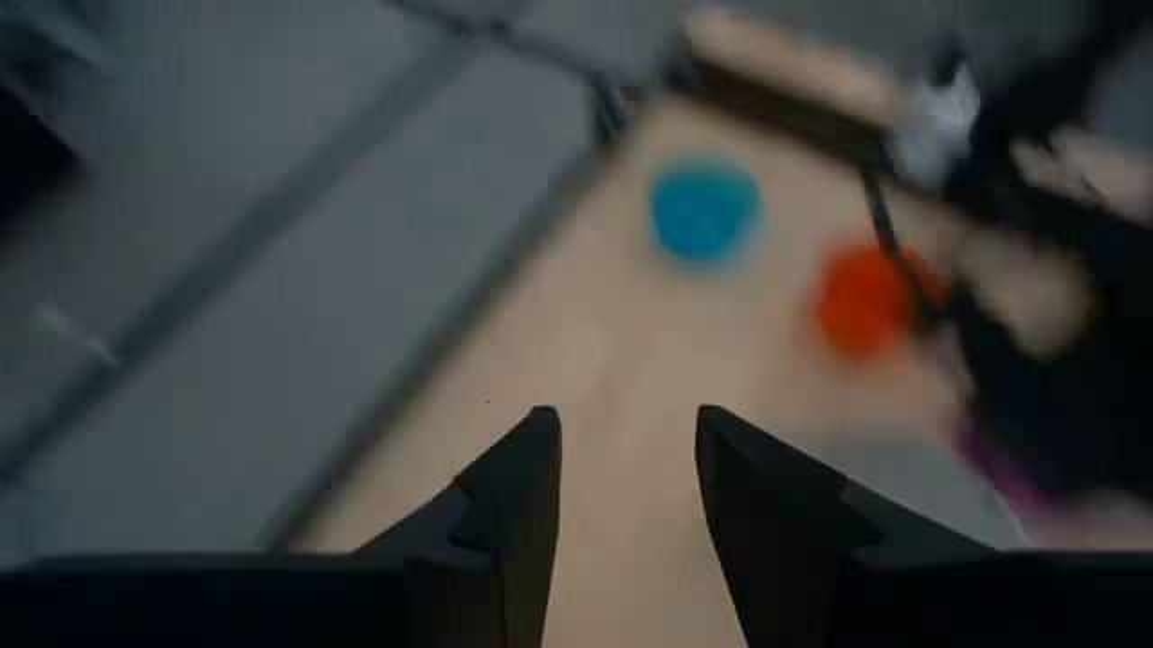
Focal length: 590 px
(1) Wider than 0.067m? I mean the small teal plastic bowl near (707, 195). Yes or no?
Solution: yes
(2) What's the distance from my viewpoint to the small teal plastic bowl near (707, 195)?
Solution: 0.643m, roughly.
